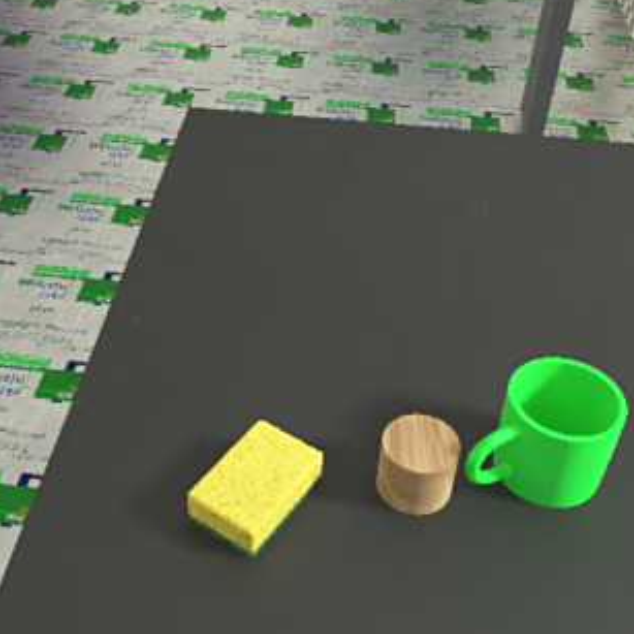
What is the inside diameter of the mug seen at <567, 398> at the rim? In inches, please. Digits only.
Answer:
3.0
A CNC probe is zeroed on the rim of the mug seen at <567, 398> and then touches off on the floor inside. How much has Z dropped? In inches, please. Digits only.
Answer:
2.8
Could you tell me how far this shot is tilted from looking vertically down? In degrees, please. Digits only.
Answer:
49
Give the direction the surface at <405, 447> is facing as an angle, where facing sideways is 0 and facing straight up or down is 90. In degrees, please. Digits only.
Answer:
90
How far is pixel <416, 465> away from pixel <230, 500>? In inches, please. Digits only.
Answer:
5.3
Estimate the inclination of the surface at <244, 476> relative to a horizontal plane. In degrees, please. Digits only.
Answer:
0
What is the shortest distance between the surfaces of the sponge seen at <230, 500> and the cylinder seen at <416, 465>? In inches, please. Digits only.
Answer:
1.7
